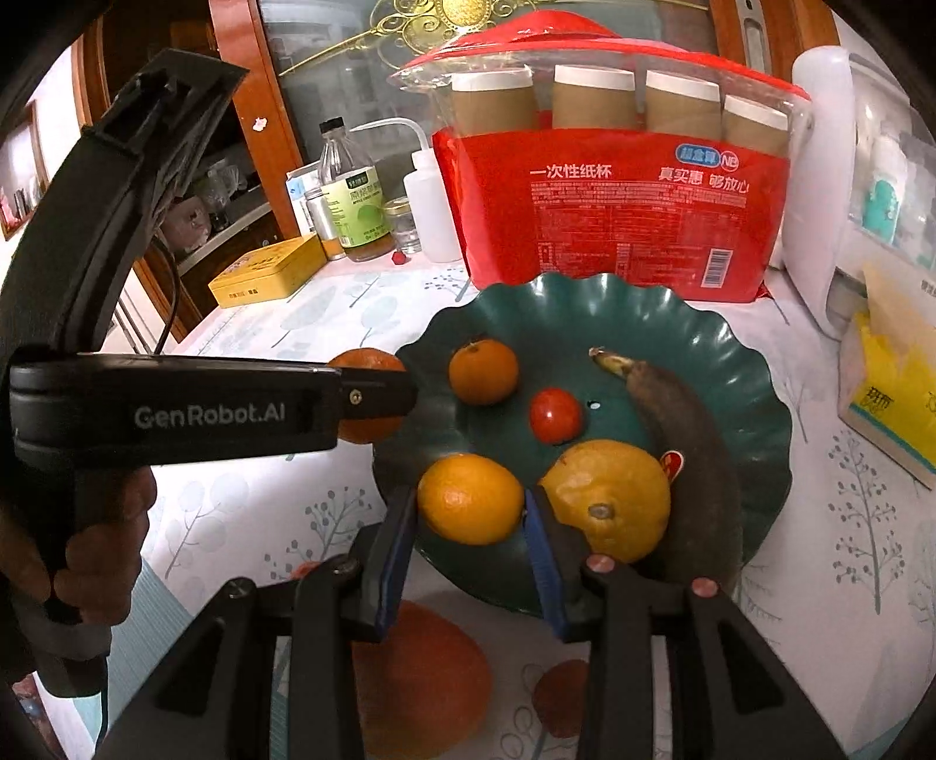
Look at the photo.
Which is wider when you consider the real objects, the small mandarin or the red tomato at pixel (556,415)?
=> The small mandarin
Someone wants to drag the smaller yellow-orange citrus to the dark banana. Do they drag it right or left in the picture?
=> Right
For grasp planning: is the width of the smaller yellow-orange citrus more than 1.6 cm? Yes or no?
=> Yes
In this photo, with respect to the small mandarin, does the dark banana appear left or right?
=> Right
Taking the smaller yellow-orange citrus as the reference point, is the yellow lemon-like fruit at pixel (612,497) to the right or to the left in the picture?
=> Right
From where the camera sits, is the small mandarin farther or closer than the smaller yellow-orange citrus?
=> Farther
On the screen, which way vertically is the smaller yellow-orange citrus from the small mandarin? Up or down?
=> Down
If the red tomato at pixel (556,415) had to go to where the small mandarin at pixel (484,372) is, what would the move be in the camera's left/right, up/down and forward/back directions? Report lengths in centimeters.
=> Left by 3.5 cm / up by 2.3 cm / forward by 2.6 cm
